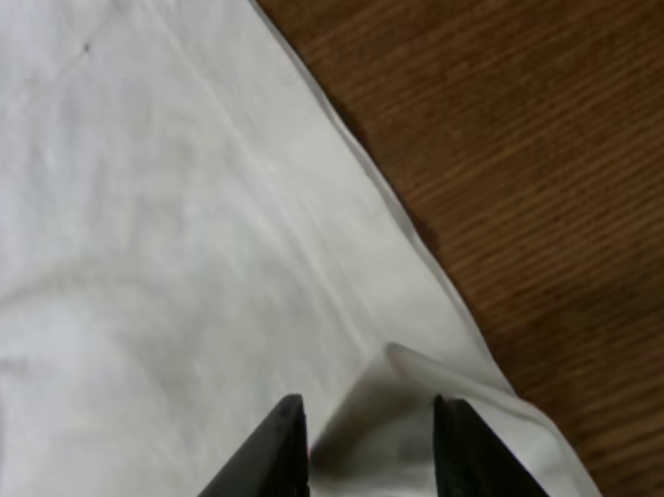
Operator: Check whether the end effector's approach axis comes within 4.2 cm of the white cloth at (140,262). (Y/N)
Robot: N.
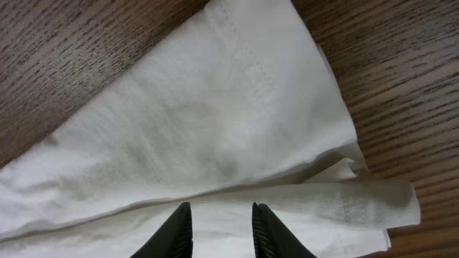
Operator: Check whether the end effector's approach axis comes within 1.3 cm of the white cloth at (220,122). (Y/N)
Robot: N.
